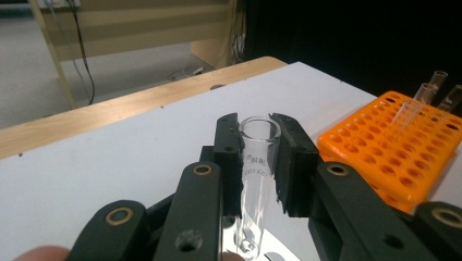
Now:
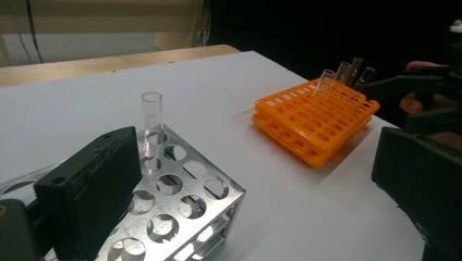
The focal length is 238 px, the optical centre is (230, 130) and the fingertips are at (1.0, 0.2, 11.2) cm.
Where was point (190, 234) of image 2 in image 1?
out of view
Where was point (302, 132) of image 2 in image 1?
[381, 178]
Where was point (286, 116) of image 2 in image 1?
[358, 157]
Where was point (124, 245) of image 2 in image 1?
out of view
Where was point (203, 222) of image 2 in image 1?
out of view
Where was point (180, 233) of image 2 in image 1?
out of view
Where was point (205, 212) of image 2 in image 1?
out of view
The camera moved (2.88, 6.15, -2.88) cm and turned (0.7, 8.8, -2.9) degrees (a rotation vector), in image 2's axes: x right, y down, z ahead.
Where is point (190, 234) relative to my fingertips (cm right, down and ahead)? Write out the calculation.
Match in image 1: out of view, so can't triangulate
Depth by eye ≈ 14.3 cm
Right of the camera = (x - centre x) · depth / focal length = (190 - 230) · 14.3 / 238 = -2.4 cm
Down from the camera = (y - centre y) · depth / focal length = (234 - 130) · 14.3 / 238 = 6.2 cm
Offset = (right, down, depth) - fingertips = (-2.4, 6.2, 14.3) - (1.0, 0.2, 11.2) = (-3.4, 6.0, 3.1) cm
Between the fingers? no
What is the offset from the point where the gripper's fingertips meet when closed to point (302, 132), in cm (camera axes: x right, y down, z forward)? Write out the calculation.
Match in image 1: (381, 178)
Lens distortion: small
With the camera's turn undone = (381, 178) rotated by (-0.7, -8.8, 2.9) degrees = (332, 183)
Disparity in y = 183 - 132 = 51 px
Pixels from centre = 183 - 130 = 53 px
Depth = (focal length · move down - pixels from centre · move ahead) / disparity = (238 · 6.15 - 53 · (-2.88)) / 51 = (1463.7 - (-152.64)) / 51 = 1616.34 / 51 = 31.7 cm
Right of the camera = (x - centre x) · depth / focal length = (302 - 230) · 31.7 / 238 = 9.6 cm
Down from the camera = (y - centre y) · depth / focal length = (132 - 130) · 31.7 / 238 = 0.3 cm
Offset = (right, down, depth) - fingertips = (9.6, 0.3, 31.7) - (1.0, 0.2, 11.2) = (8.6, 0.1, 20.5) cm
Between the fingers? no
